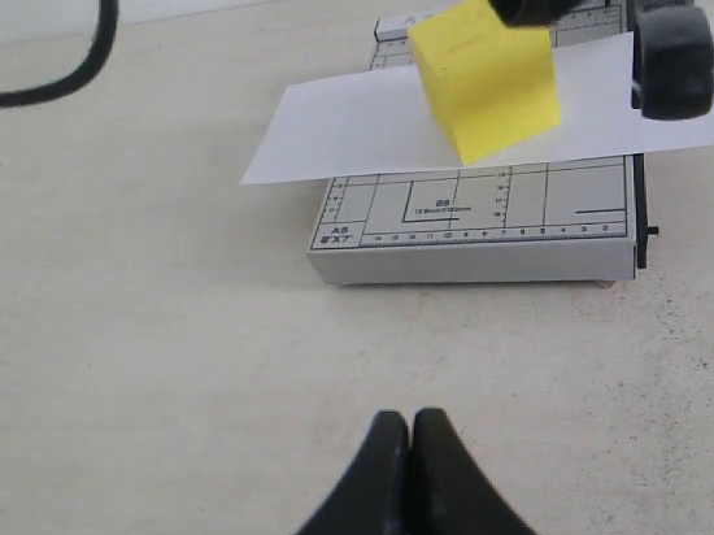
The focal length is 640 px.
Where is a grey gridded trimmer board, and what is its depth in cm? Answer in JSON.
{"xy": [480, 239], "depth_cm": 33.5}
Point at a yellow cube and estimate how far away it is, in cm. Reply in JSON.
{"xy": [487, 78], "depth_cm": 33.5}
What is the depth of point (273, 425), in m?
0.347
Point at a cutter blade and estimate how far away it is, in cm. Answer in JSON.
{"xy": [675, 59], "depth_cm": 17.0}
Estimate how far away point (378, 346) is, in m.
0.360
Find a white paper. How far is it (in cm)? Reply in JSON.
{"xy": [352, 130], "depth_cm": 42.3}
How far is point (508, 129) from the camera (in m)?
0.362
